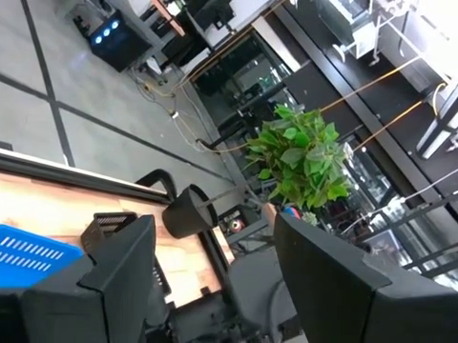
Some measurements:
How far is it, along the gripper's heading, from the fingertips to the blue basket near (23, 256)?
Approx. 21.0 cm.
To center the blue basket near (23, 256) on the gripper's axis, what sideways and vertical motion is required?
That's 20.3 cm left and 16.0 cm down.
